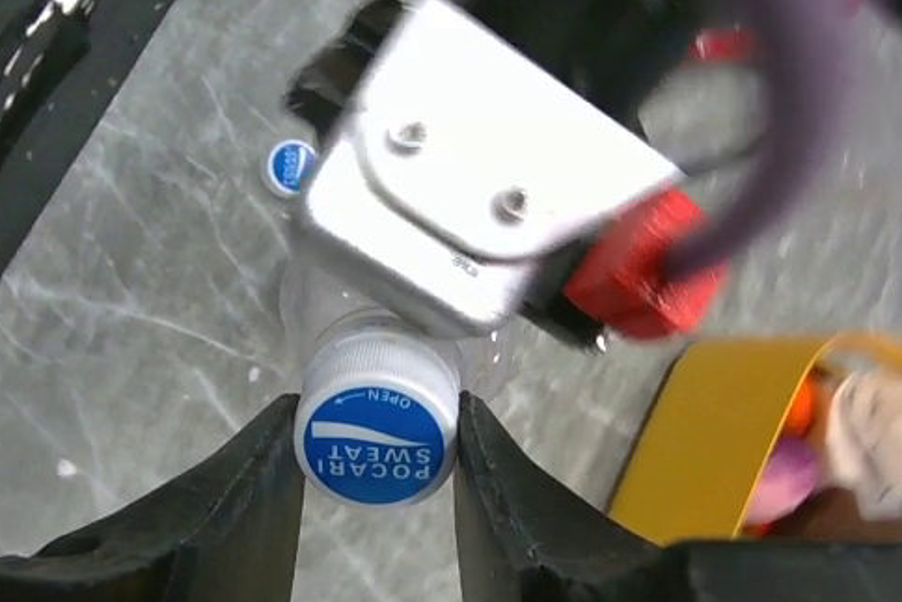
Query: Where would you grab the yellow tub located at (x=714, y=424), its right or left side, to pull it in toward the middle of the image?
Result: left
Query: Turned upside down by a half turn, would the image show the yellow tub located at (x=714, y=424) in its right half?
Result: no
